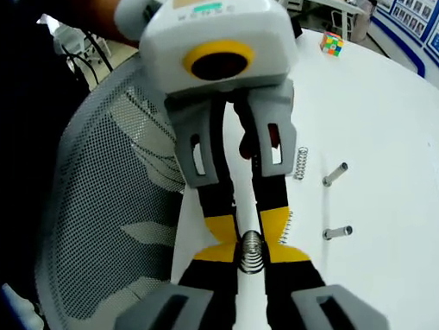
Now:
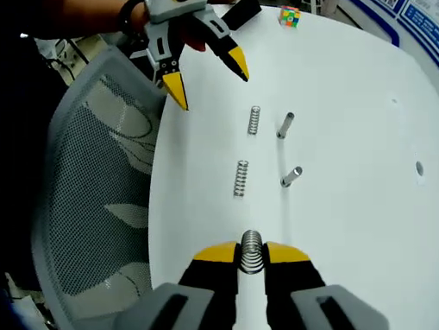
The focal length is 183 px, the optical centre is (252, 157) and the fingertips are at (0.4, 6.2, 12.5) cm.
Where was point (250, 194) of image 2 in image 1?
[291, 244]
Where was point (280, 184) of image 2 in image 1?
[322, 236]
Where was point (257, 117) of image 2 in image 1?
[304, 159]
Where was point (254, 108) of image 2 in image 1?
[302, 149]
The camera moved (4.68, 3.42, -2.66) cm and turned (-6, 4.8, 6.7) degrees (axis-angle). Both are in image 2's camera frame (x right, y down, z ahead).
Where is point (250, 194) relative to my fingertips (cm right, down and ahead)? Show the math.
In image 1: (291, 244)
Lens distortion: too large to triangulate
Depth by eye ~ 26.2 cm
Right of the camera = (x - centre x) * depth / focal length = (250 - 252) * 26.2 / 183 = -0.3 cm
Down from the camera = (y - centre y) * depth / focal length = (194 - 157) * 26.2 / 183 = 5.3 cm
From the fingertips = (right, down, depth) - fingertips = (-0.3, 5.3, 26.2) - (0.4, 6.2, 12.5) = (-0.7, -0.9, 13.7) cm
Between the fingers? no
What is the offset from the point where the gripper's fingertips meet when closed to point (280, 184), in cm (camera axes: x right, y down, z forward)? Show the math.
In image 1: (322, 236)
Lens distortion: too large to triangulate
Depth by eye ~ 27.2 cm
Right of the camera = (x - centre x) * depth / focal length = (280 - 252) * 27.2 / 183 = 4.2 cm
Down from the camera = (y - centre y) * depth / focal length = (184 - 157) * 27.2 / 183 = 4.0 cm
From the fingertips = (right, down, depth) - fingertips = (4.2, 4.0, 27.2) - (0.4, 6.2, 12.5) = (3.8, -2.2, 14.7) cm
Between the fingers? no
